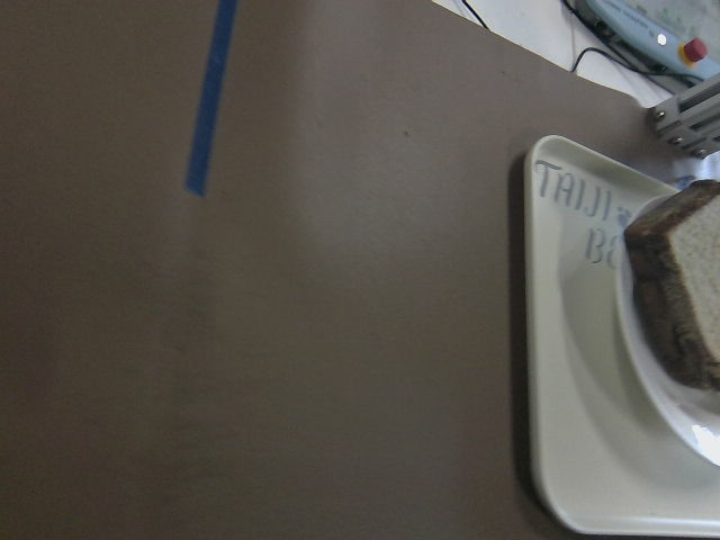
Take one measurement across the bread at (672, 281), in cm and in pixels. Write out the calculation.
Real size ~ 12.5 cm
Endpoints: (672, 197), (672, 376)
Apparent size = 376 - 197 = 179 px
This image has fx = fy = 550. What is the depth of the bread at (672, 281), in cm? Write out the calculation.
Distance from the camera = focal length * real size / apparent size = 550 * 12.5 / 179 = 38.4 cm
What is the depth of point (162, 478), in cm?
23.7
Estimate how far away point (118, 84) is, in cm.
27.4
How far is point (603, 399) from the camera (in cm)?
35.7
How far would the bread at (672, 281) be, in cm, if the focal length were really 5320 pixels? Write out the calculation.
Distance from the camera = focal length * real size / apparent size = 5320 * 12.5 / 179 = 371.5 cm
